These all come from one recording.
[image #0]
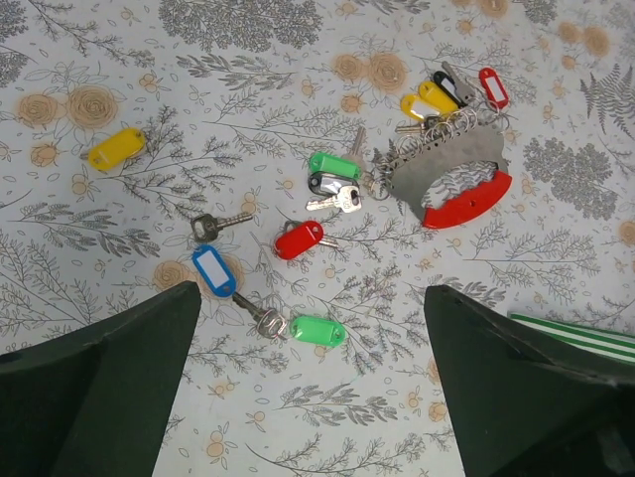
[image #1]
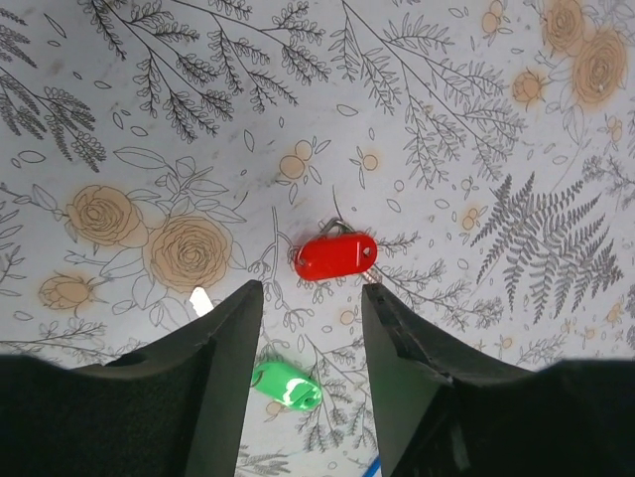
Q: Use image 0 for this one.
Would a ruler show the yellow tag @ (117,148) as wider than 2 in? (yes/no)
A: no
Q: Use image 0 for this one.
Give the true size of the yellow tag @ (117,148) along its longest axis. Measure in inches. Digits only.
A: 2.0
